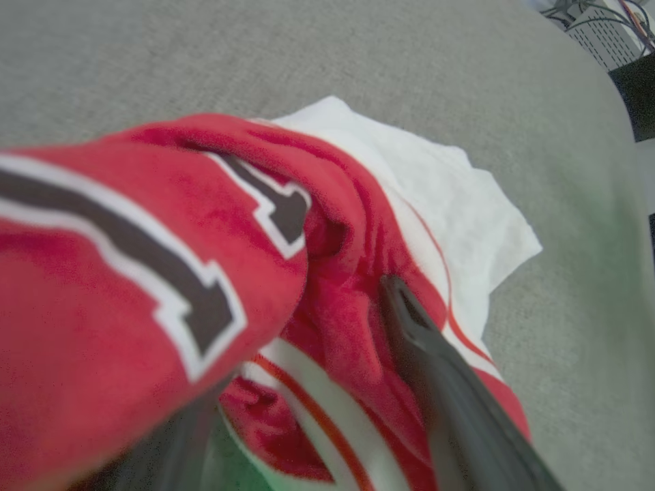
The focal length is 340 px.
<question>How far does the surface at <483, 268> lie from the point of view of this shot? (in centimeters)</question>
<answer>15.5 centimeters</answer>
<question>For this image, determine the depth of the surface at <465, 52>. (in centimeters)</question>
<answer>20.6 centimeters</answer>
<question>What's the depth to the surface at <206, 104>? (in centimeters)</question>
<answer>13.6 centimeters</answer>
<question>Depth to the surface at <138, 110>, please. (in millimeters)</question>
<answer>128 millimeters</answer>
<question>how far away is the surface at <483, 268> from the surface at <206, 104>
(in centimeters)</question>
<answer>14.1 centimeters</answer>
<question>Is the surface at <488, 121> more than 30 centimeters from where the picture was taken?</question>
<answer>Nope</answer>
